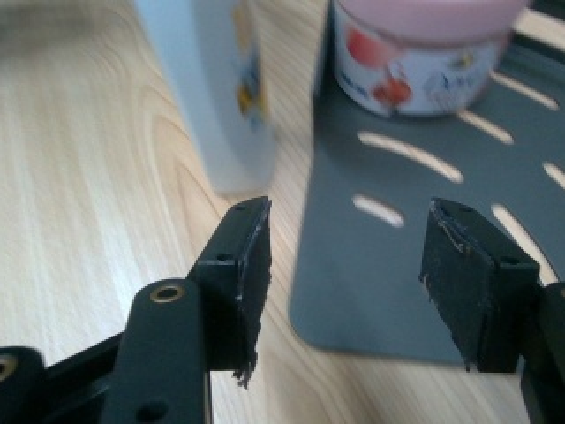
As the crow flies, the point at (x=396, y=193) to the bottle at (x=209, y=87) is 9.9 cm.
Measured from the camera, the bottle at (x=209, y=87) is 14.1 cm away.
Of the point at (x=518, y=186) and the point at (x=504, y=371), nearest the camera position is the point at (x=504, y=371).
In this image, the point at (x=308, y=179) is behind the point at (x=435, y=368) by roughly 5.1 cm.
